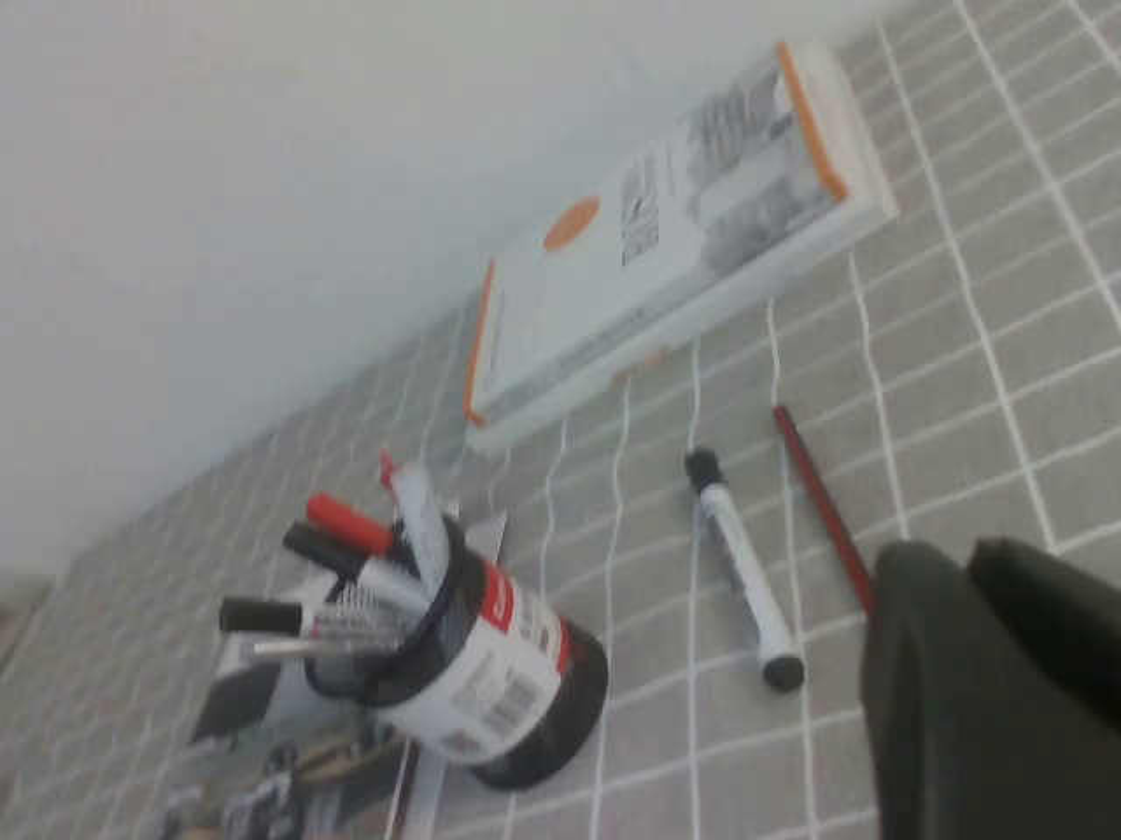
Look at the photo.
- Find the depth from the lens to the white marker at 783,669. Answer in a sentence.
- The depth is 15.1 inches.
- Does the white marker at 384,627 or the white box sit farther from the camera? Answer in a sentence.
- The white box is further away.
